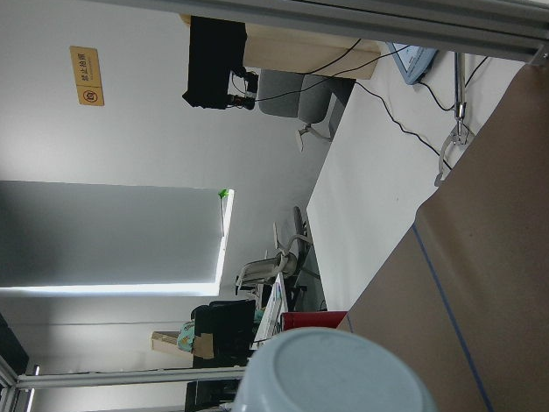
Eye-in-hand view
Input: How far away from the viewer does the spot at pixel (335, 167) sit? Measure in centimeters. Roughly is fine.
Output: 149 centimeters
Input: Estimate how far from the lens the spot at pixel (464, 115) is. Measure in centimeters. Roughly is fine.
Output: 80 centimeters
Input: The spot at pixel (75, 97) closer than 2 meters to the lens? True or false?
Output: false
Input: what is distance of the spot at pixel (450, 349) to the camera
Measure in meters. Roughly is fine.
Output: 0.68 meters
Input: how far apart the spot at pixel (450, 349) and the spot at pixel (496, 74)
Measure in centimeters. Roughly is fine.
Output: 49 centimeters
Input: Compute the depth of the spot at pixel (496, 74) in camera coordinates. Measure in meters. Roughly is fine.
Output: 0.73 meters
